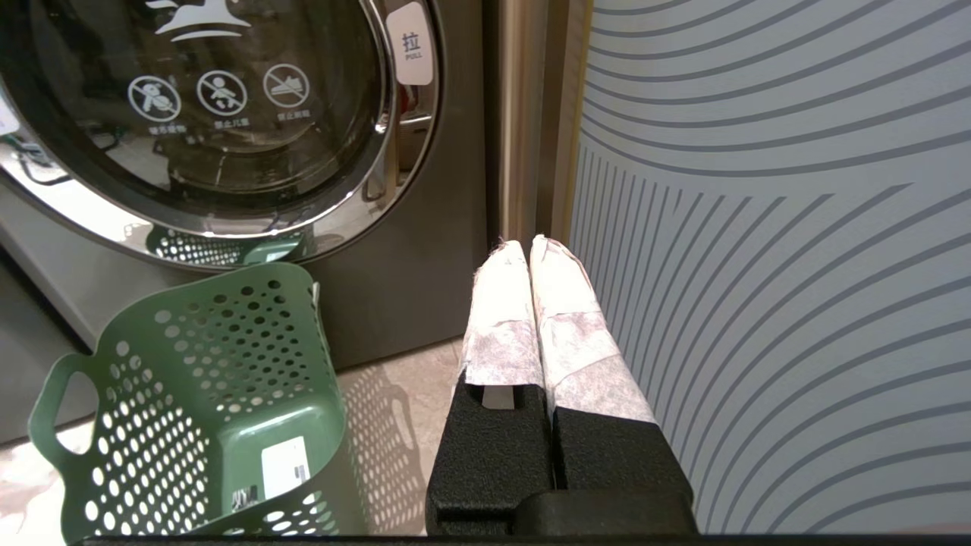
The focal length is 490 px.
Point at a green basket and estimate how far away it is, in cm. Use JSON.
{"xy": [221, 425], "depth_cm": 84.0}
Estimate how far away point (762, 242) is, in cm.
22.4
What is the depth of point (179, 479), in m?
0.70
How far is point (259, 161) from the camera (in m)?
0.66
